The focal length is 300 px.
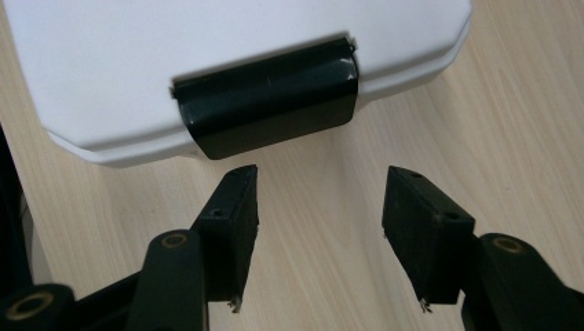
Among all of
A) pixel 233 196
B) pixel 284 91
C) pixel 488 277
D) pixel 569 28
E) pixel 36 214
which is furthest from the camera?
pixel 569 28

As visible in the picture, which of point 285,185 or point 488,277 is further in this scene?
point 285,185

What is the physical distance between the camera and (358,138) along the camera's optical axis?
0.258m

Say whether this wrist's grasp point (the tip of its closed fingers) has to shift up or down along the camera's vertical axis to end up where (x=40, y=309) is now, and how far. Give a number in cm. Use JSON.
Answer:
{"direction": "down", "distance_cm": 1.8}

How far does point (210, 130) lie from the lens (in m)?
0.114

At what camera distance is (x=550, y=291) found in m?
0.053

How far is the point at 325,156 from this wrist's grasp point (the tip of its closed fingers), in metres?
0.146

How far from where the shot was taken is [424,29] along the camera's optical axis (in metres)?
0.116

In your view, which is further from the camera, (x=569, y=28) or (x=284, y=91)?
(x=569, y=28)

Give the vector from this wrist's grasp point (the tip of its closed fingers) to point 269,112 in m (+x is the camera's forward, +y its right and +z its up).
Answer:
(0.002, -0.017, 0.027)

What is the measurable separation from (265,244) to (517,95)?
258mm

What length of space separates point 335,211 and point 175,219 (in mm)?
134

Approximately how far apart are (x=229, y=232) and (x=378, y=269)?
214 millimetres

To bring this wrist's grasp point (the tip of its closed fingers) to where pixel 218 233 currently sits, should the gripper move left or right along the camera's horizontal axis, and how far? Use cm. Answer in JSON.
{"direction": "left", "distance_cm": 2.6}

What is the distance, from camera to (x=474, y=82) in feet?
0.868

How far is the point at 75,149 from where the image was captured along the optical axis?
0.377ft

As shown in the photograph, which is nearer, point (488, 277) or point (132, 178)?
point (488, 277)

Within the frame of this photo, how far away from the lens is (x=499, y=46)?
26.8cm

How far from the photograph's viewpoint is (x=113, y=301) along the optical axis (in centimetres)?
6.2

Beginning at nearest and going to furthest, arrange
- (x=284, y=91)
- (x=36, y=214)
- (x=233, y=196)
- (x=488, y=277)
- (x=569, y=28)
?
(x=488, y=277)
(x=233, y=196)
(x=284, y=91)
(x=36, y=214)
(x=569, y=28)

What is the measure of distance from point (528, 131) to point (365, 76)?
0.233 meters

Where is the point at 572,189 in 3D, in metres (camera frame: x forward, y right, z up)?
(0.262, 0.247, -0.021)

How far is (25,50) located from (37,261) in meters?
0.304

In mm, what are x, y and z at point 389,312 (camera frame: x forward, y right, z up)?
(251, 82, -124)

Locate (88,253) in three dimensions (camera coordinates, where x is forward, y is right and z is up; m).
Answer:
(0.245, -0.167, -0.072)

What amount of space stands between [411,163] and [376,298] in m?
0.118

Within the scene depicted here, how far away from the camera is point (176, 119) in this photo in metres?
0.111
